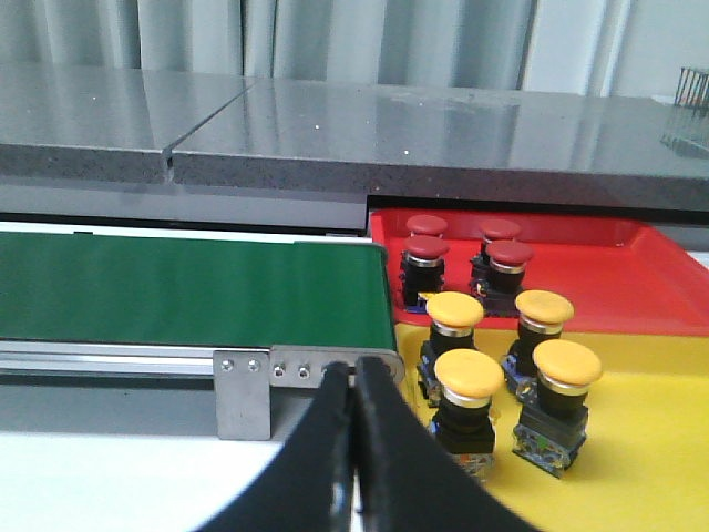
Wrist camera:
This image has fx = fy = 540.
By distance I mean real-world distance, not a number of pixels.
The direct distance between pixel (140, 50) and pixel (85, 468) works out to 100 centimeters.
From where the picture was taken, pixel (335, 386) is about 10 centimeters away.
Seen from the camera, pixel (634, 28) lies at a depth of 110 centimeters.
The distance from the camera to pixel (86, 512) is 30 centimeters.
